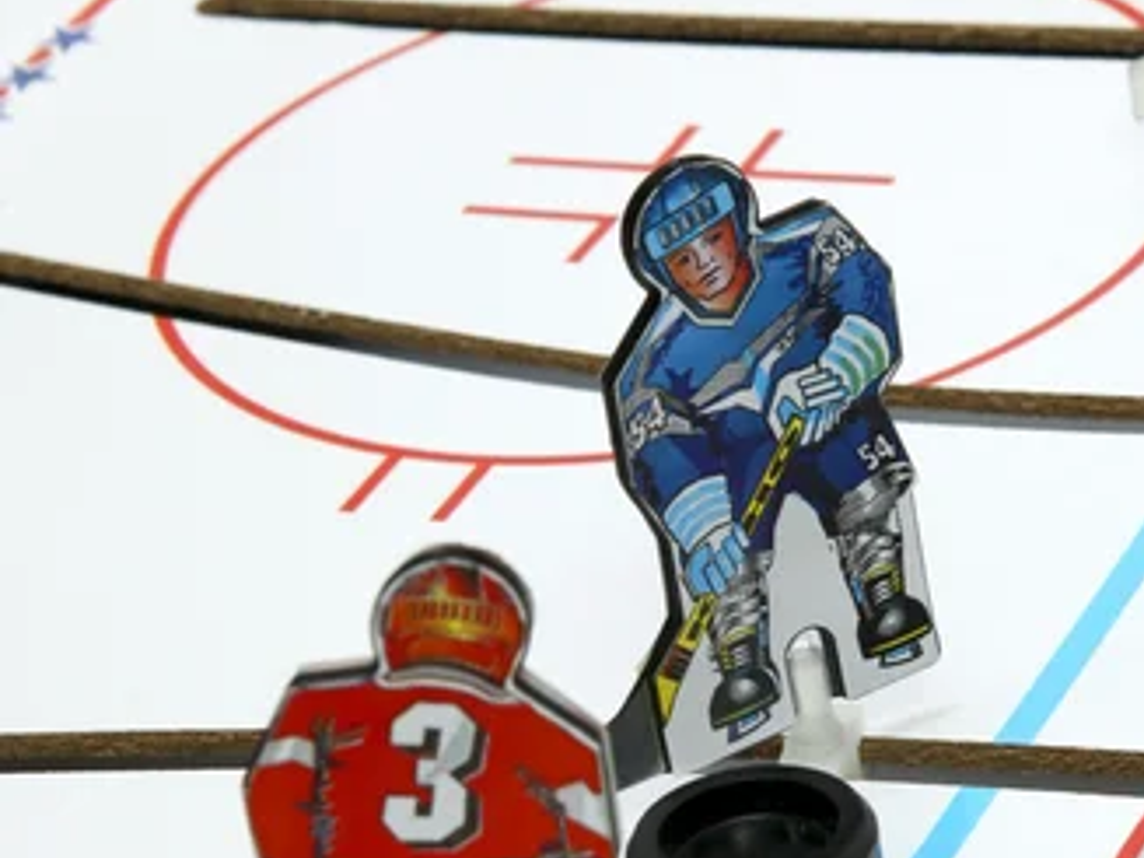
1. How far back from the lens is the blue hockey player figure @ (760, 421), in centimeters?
Looks like 57.3 centimeters.
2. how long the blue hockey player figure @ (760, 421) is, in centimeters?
It's 5.9 centimeters long.
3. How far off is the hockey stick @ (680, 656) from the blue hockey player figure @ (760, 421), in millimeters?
It comes to 27 millimeters.
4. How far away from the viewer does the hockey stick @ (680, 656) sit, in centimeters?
The hockey stick @ (680, 656) sits about 57.7 centimeters away.
